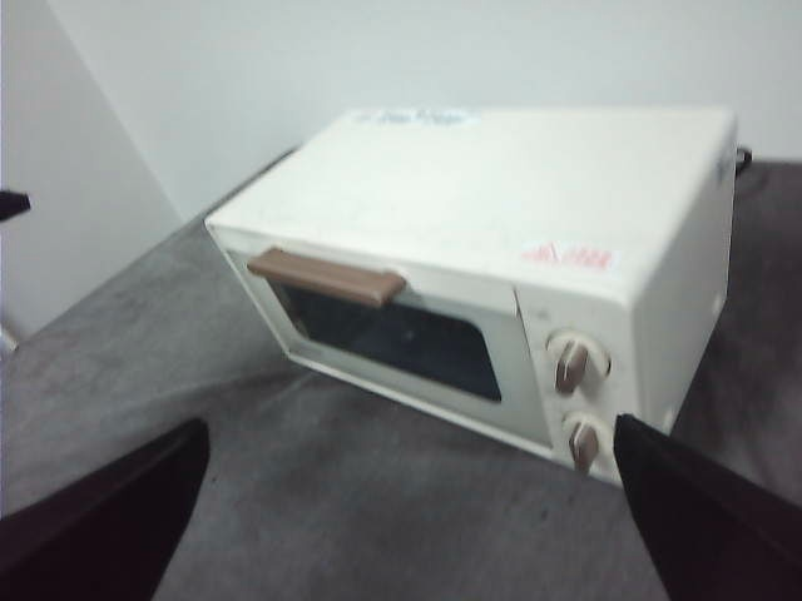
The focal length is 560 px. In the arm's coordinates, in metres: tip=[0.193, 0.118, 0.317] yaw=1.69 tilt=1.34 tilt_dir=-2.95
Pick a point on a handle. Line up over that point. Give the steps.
Handle: pixel (355, 284)
Going straight down, the gripper lands: below the image
Offset right in the image ~ -0.069 m
Offset up in the image ~ 0.226 m
Image right, in the arm's axes = (cos(yaw), sin(yaw)) = (cos(1.69), sin(1.69)) = (-0.119, 0.993)
Image up, in the arm's axes = (-sin(yaw), cos(yaw)) = (-0.993, -0.119)
Move = offset right * image right + offset up * image up = -0.069 * (-0.119, 0.993) + 0.226 * (-0.993, -0.119) = (-0.216, -0.095) m
New position = tip + move = (0.193, 0.118) + (-0.216, -0.095) = (-0.023, 0.023) m
Distance to move = sqrt((-0.216)**2 + (-0.095)**2) = 0.236 m
Lined up before moving (within 0.02 m)? 0.236 >= 0.02, so no
